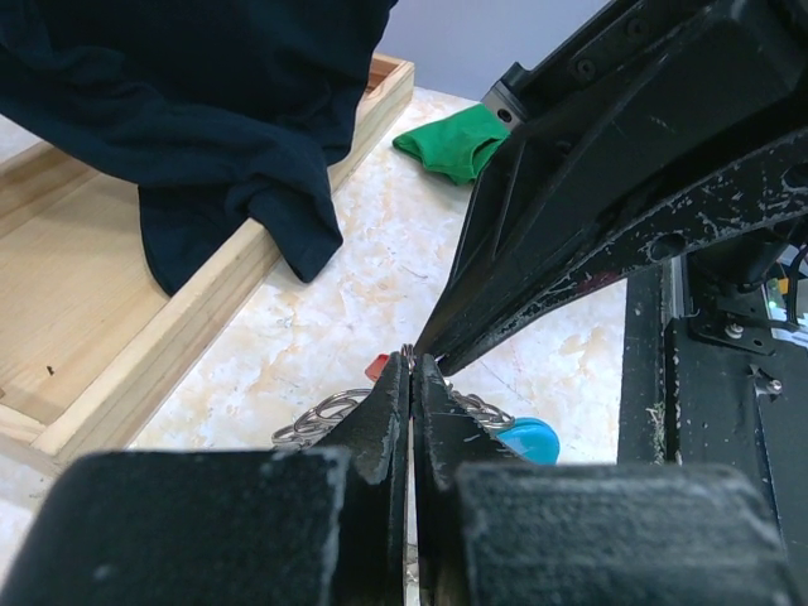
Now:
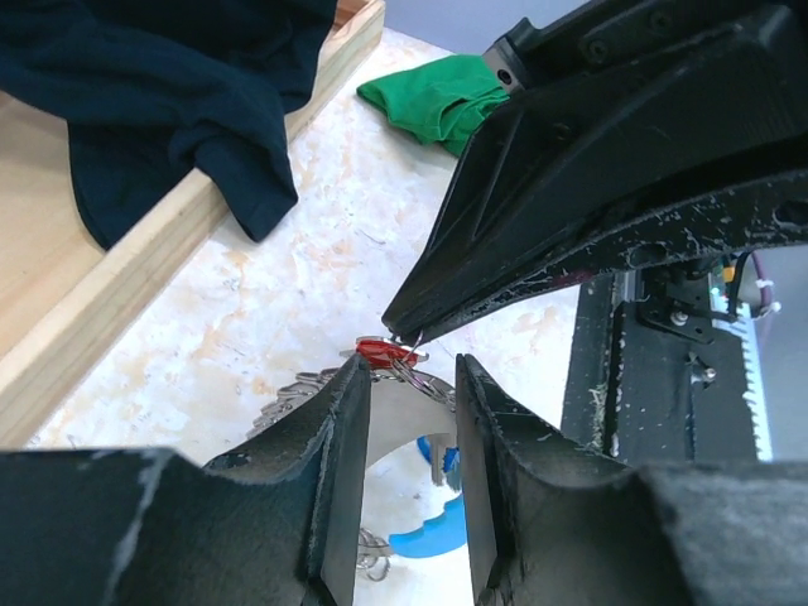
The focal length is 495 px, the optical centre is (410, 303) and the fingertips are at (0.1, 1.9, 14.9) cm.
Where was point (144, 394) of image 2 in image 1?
[208, 426]
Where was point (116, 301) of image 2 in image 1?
[182, 339]
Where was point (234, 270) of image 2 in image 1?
[286, 310]
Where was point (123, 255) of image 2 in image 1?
[187, 297]
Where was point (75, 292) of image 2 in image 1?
[146, 330]
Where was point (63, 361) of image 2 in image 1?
[136, 395]
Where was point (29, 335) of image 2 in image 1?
[107, 370]
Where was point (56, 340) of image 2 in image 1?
[130, 373]
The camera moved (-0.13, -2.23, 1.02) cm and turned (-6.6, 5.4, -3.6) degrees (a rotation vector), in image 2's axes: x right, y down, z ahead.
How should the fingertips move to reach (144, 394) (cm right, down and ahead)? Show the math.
In image 1: (208, 426)
Lens distortion: small
Corrected for the turn = (208, 426) rotated by (6.6, -5.4, 3.6) degrees = (150, 356)
Shift in y = 356 − 394 = -38 px
Pixels from centre = 356 − 303 = 53 px
Depth = (focal length × move down − pixels from centre × move ahead) / shift = (495 × (-2.23) − 53 × 1.02) / (-38) = (-1103.85 − 54.06) / (-38) = -1157.91 / (-38) = 30.5 cm
Right of the camera ≈ -16.6 cm
Down from the camera ≈ 5.6 cm
From the fingertips = (right, down, depth) − fingertips = (-16.6, 5.6, 30.5) − (0.1, 1.9, 14.9) = (-16.7, 3.7, 15.6) cm
Between the fingers? no
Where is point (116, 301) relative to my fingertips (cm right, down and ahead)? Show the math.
In image 1: (182, 339)
Lens distortion: small
Corrected for the turn = (182, 339) rotated by (6.6, -5.4, 3.6) degrees = (123, 266)
Shift in y = 266 − 301 = -35 px
Pixels from centre = 266 − 303 = -37 px
Depth = (focal length × move down − pixels from centre × move ahead) / shift = (495 × (-2.23) − (-37) × 1.02) / (-35) = (-1103.85 − (-37.74)) / (-35) = -1066.11 / (-35) = 30.5 cm
Right of the camera ≈ -18.3 cm
Down from the camera ≈ -0.2 cm
From the fingertips = (right, down, depth) − fingertips = (-18.3, -0.2, 30.5) − (0.1, 1.9, 14.9) = (-18.4, -2.1, 15.6) cm
Between the fingers? no
